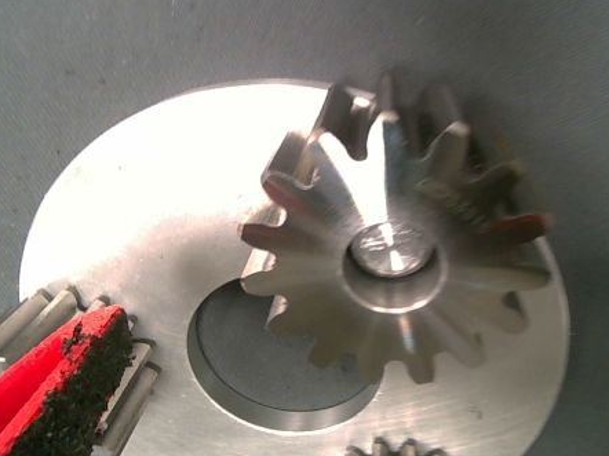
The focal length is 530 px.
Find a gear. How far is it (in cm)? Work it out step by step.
Location: (398, 247)
Edges: (291, 134), (482, 344)
Apparent size = sqrt((482 - 291)^2 + (344 - 134)^2) = 284 px
True size: about 4.8 cm
Depth = focal length * true size / apparent size = 530 * 4.8 / 284 = 9.0 cm
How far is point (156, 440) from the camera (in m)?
0.139
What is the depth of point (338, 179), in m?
0.077
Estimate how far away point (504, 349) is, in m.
0.124
